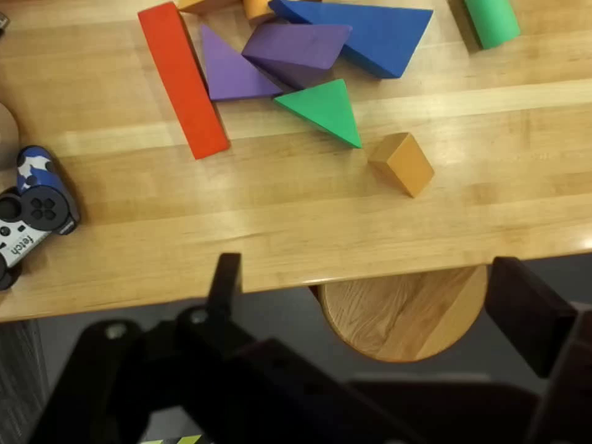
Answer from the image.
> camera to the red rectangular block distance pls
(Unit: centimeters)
About 44 cm.
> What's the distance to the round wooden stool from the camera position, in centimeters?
About 89 cm.
